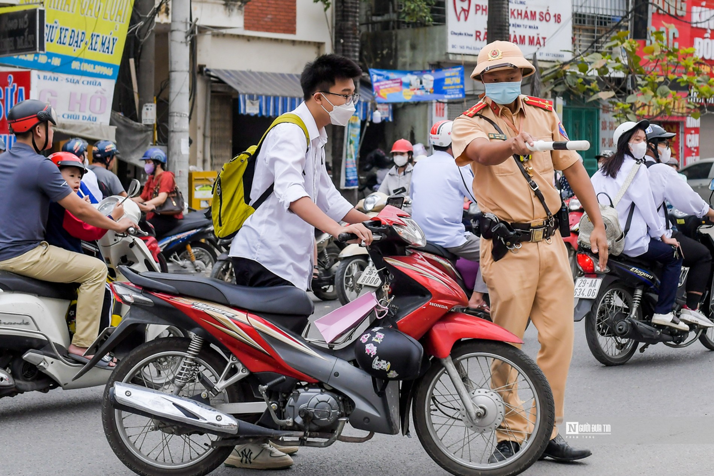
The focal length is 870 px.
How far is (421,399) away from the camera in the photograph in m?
3.85

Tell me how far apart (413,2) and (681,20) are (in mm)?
7166

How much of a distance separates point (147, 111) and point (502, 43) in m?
11.6

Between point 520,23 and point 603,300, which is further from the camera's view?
point 520,23

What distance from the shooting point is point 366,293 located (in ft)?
13.2

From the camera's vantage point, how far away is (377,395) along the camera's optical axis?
378 cm

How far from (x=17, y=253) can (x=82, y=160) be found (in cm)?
277

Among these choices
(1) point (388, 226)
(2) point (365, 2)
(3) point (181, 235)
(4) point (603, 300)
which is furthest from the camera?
(2) point (365, 2)

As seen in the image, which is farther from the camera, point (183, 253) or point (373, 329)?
point (183, 253)

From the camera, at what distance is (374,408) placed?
148 inches

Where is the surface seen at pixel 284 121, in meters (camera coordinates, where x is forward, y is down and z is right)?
(3.93, -0.52, -0.33)

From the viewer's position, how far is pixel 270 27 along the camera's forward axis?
19141 mm

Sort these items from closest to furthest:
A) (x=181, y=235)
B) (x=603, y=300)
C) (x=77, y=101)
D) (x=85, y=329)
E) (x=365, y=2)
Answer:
(x=85, y=329), (x=603, y=300), (x=181, y=235), (x=77, y=101), (x=365, y=2)

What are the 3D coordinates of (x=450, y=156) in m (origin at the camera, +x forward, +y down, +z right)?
(6.82, -0.64, 0.73)

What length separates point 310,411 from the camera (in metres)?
3.76

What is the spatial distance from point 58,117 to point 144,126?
242 cm

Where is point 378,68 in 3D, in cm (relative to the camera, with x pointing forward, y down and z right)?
(2173, -422, 53)

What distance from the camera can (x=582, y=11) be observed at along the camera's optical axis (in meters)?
24.3

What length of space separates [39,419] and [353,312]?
238 centimetres

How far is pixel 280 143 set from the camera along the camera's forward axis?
387cm

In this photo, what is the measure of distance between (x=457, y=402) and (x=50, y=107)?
302 centimetres

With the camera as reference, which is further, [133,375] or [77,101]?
[77,101]

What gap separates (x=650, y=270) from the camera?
6.70m
